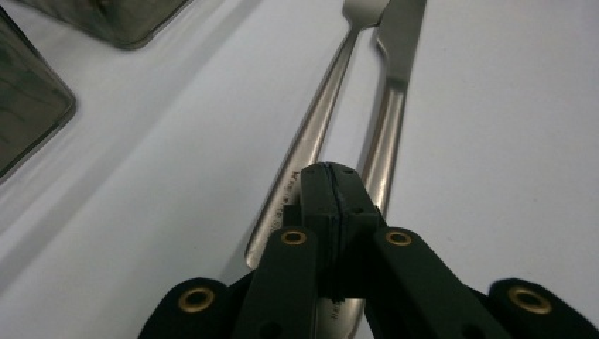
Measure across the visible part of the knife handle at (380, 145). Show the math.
Actual size ≈ 1.2 cm
Endpoints: (371, 144), (397, 149)
Size in pixels = sqrt((397 - 371)^2 + (149 - 144)^2) = 26 px
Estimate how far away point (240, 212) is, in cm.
11.5
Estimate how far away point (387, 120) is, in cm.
13.7
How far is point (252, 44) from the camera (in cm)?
15.2
